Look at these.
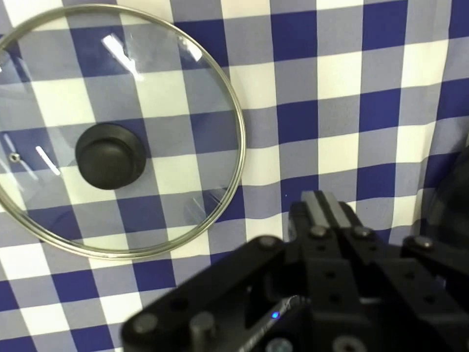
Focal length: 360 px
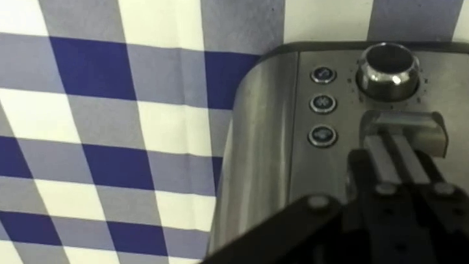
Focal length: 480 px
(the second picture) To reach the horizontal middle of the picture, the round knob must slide left.
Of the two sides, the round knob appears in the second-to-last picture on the left.
